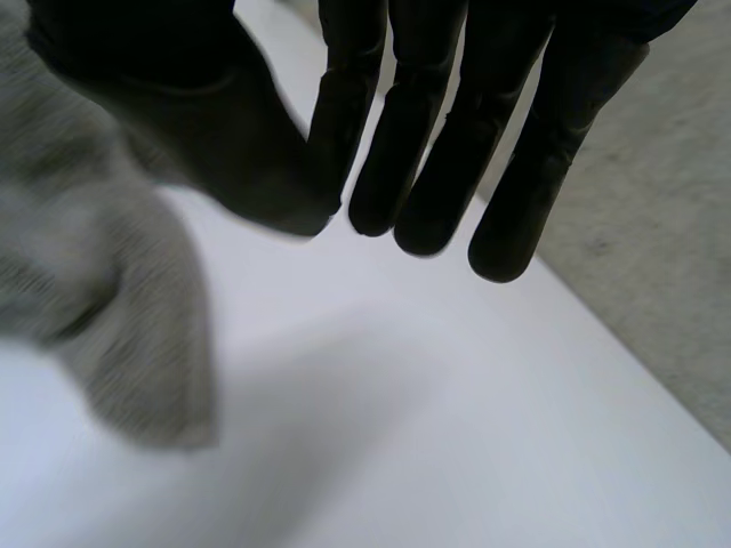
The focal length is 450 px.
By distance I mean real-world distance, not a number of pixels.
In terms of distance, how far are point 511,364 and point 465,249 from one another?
17.1cm

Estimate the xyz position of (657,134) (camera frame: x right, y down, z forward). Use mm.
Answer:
(371, -171, 559)

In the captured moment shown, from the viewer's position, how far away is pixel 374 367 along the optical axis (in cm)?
39.6

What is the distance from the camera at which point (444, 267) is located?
1.766 ft

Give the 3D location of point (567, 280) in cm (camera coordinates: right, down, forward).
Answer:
(30.3, 1.5, 66.1)

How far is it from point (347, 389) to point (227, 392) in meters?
0.097

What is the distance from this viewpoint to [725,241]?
53.5 cm

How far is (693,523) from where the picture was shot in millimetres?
443

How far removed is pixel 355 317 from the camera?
0.422 meters

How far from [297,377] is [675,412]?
20.20 inches

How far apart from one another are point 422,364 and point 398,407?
2.23 inches

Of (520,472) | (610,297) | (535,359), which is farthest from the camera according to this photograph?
(610,297)

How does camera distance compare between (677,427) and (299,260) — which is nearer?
(299,260)

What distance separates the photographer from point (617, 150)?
591mm

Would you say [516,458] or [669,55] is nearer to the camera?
[516,458]

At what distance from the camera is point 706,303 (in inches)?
21.96

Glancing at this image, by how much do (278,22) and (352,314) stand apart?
0.653 metres

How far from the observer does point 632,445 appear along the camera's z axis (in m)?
0.480

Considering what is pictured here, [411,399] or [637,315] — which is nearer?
[411,399]

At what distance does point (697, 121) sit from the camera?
1.747 feet

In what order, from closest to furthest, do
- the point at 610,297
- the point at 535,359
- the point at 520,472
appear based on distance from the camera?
the point at 520,472 → the point at 535,359 → the point at 610,297

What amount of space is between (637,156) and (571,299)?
0.681 feet

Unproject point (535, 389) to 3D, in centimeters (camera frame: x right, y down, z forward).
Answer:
(18.2, 12.6, 47.0)
